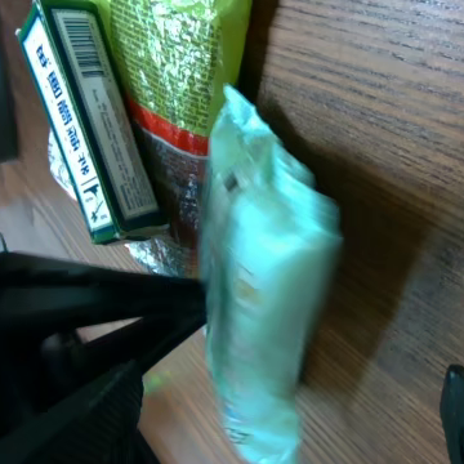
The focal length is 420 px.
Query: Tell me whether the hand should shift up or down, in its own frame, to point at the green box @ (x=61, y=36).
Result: Up.
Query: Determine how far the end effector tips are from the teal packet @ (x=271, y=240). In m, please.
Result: 0.040 m.
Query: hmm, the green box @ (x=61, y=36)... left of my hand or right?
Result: Left.
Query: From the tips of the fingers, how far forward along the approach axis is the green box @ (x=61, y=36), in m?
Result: 0.101 m.
